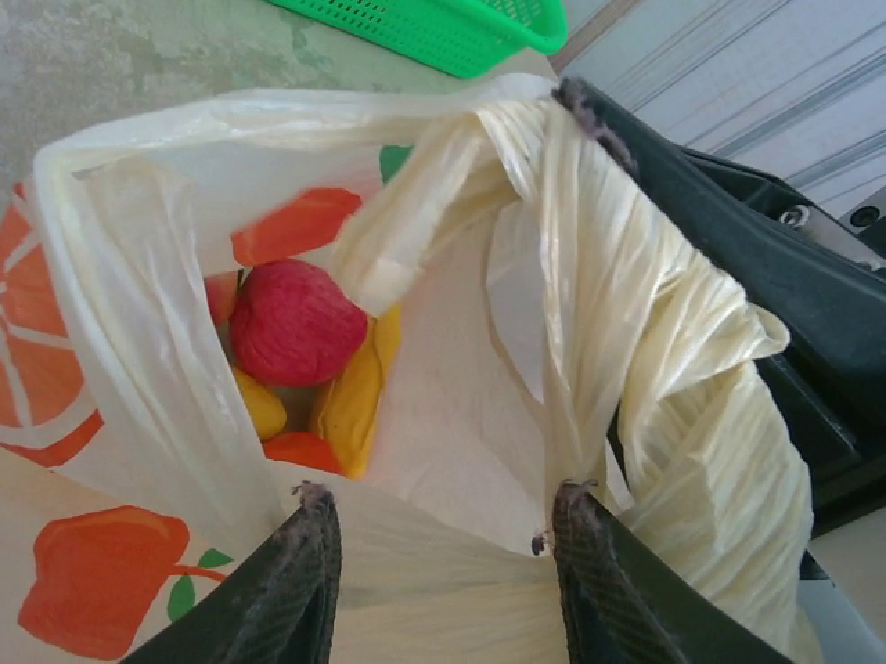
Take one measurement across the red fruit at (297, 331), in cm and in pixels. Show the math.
Physical size ≈ 6.5 cm
Opposite edges: (241, 290), (344, 365)
Apparent size = √((344 − 241)² + (365 − 290)²) = 127 px
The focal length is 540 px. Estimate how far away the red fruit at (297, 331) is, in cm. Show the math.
Depth = focal length × physical size ÷ apparent size = 540 × 6.5 ÷ 127 = 27.6 cm
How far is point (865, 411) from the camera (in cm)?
9.1
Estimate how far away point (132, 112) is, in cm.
32.1
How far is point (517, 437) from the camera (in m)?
0.421
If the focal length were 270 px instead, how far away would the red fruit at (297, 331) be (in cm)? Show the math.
Depth = focal length × physical size ÷ apparent size = 270 × 6.5 ÷ 127 = 13.8 cm
